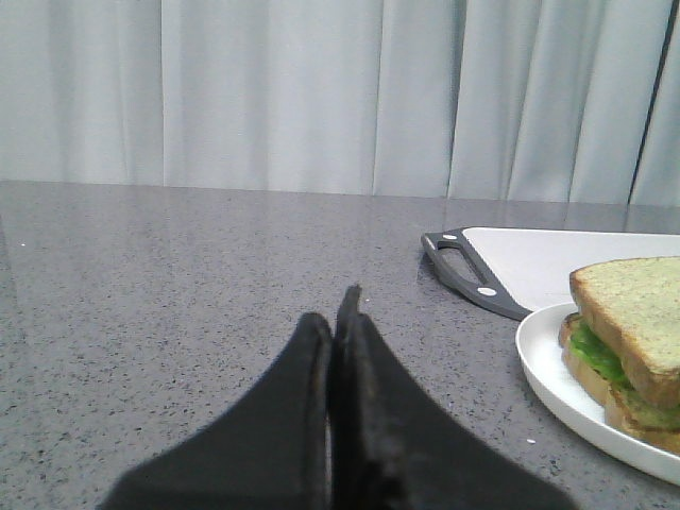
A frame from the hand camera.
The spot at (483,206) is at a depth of 0.75 m.
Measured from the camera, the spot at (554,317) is 0.37 m away.
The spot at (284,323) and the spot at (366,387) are 0.30 m apart.
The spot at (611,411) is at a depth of 0.27 m.
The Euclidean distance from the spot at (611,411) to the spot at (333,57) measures 0.59 m.
